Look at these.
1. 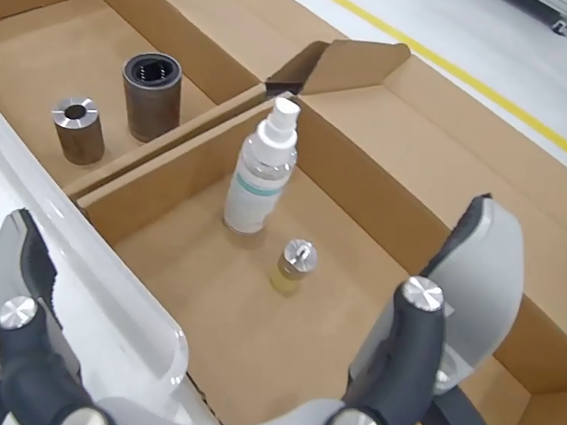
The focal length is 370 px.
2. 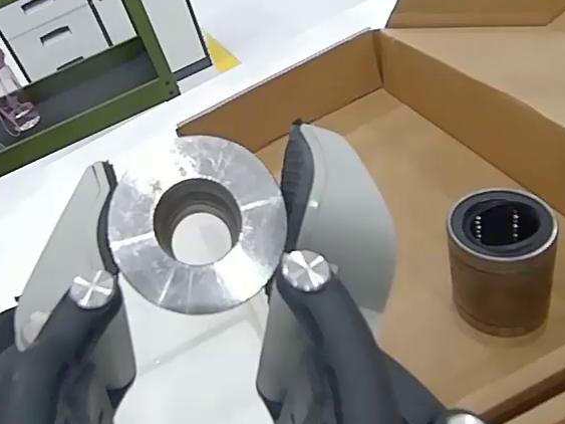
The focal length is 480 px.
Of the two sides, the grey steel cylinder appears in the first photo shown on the left.
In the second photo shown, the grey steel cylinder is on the right.
